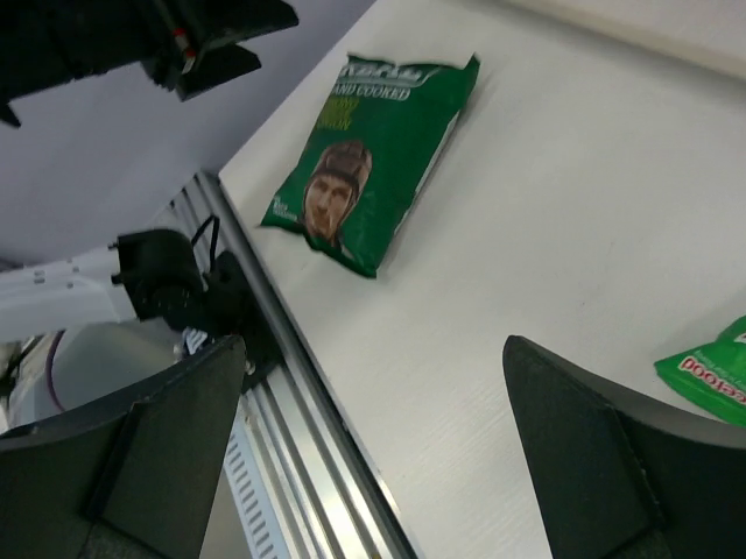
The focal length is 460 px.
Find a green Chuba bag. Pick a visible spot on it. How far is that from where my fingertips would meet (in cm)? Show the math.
Where the fingertips would meet: at (372, 344), depth ≈ 14.9 cm
Green Chuba bag: at (385, 122), depth ≈ 44.4 cm
Forward = object depth - fingertip depth = 44.4 - 14.9 = 29.5 cm
Right of the fingertips ≈ 0.9 cm
Down from the fingertips ≈ -17.7 cm
Straight-line distance = sqrt(forward^2 + right^2 + down^2) = sqrt(29.5^2 + 0.9^2 + (-17.7)^2) = 34.4 cm
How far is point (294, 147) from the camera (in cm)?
61.9
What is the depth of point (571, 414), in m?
0.096
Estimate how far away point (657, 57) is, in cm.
38.5
